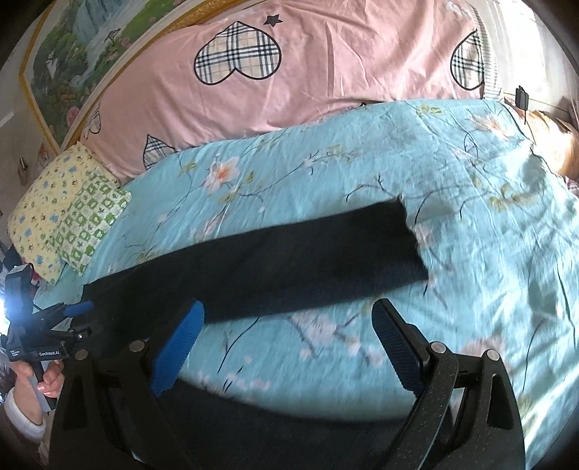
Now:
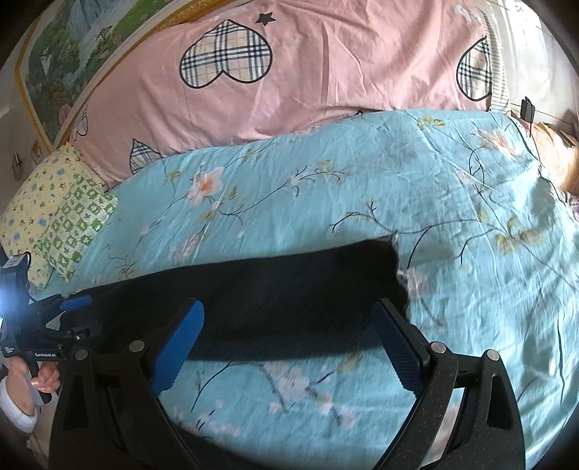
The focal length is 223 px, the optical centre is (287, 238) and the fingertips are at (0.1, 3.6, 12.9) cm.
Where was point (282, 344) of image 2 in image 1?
[309, 293]
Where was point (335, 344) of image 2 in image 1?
[358, 288]
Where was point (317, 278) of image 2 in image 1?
[336, 236]
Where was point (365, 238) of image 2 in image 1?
[376, 202]
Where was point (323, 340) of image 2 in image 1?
[346, 286]
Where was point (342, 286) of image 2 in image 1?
[359, 239]
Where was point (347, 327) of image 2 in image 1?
[367, 272]
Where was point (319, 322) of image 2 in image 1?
[341, 270]
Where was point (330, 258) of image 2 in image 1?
[347, 220]
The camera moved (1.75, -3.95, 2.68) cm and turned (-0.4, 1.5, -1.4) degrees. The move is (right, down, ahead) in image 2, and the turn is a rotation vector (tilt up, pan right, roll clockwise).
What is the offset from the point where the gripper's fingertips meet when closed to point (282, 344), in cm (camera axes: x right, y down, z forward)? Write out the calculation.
Match in image 1: (309, 293)
Lens distortion: too large to triangulate
Estimated depth ≈ 17.2 cm
Right of the camera ≈ -0.4 cm
Down from the camera ≈ 8.9 cm
Offset = (right, down, depth) - fingertips = (-0.4, 8.9, 17.2) - (0.1, 3.6, 12.9) = (-0.5, 5.3, 4.3) cm
If I closed now, would that point be between the fingertips? no
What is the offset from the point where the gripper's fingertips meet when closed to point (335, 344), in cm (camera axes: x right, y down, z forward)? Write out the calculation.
Match in image 1: (358, 288)
Lens distortion: too large to triangulate
Estimated depth ≈ 15.7 cm
Right of the camera ≈ 3.8 cm
Down from the camera ≈ 8.3 cm
Offset = (right, down, depth) - fingertips = (3.8, 8.3, 15.7) - (0.1, 3.6, 12.9) = (3.7, 4.7, 2.8) cm
If I closed now, would that point be between the fingertips? no
